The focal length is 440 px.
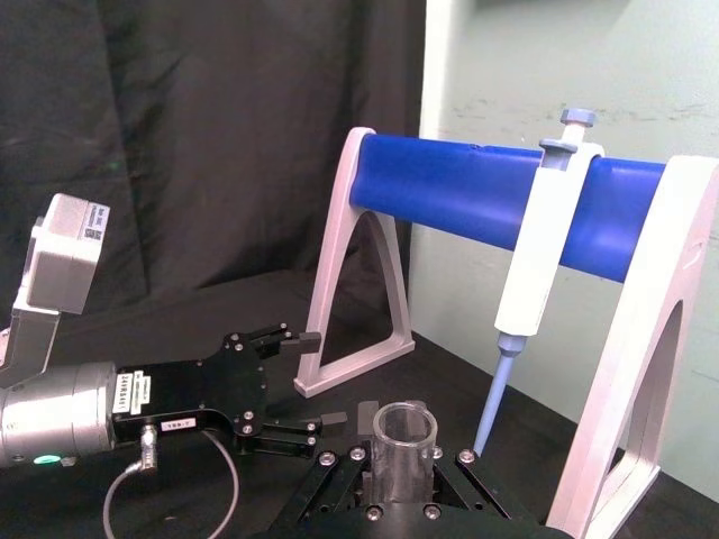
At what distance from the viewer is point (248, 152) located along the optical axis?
2.355 feet

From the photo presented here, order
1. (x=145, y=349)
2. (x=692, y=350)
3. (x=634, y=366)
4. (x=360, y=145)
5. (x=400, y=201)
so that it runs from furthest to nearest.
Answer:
(x=692, y=350)
(x=145, y=349)
(x=360, y=145)
(x=400, y=201)
(x=634, y=366)

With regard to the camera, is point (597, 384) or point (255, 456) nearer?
point (597, 384)

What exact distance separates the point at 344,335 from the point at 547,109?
0.474 metres

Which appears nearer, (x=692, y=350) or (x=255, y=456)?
(x=255, y=456)

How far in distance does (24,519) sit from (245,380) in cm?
21.7

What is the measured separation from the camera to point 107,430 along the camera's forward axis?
0.269m

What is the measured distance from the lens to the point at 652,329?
238mm

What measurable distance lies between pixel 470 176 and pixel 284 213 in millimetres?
503

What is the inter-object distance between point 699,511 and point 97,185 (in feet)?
2.502

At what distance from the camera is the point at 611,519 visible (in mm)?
343

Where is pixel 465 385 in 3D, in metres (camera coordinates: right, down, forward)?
(0.125, 0.135, 0.517)

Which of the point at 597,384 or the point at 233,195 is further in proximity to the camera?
the point at 233,195

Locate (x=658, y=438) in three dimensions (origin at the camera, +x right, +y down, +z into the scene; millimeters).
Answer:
(239, 134, 349)

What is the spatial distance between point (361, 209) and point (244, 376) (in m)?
0.210

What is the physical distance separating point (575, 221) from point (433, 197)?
12.1 centimetres

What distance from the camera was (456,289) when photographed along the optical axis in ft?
3.098

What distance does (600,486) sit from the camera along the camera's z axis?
0.875 feet

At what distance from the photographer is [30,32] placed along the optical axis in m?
0.521

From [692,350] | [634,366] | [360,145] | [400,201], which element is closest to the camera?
[634,366]

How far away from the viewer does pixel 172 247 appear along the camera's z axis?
706 mm

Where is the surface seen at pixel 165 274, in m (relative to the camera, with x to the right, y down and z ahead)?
(-0.313, 0.007, 0.715)

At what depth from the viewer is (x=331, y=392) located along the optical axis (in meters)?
0.498
